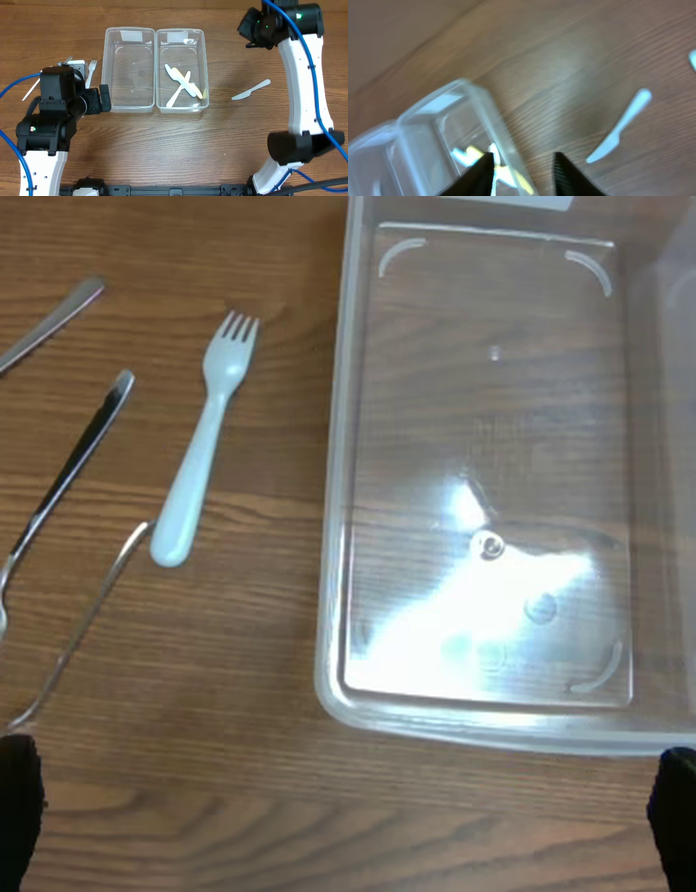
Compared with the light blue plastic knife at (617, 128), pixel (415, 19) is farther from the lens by 5 inches.
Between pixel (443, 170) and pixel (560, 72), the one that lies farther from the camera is pixel (443, 170).
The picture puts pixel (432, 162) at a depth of 18 inches.
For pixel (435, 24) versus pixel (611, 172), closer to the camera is pixel (611, 172).
